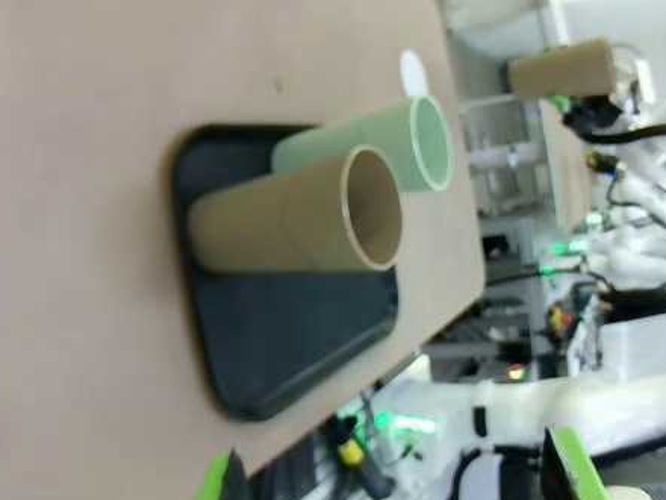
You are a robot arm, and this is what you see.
width across the taupe cup seen at (327, 214) - 72mm
the taupe cup seen at (327, 214) long side - 168mm
Euclidean the green cup seen at (407, 131)–the taupe cup seen at (327, 214) - 137mm
far object the taupe cup seen at (327, 214) vs the green cup seen at (407, 131) - the green cup
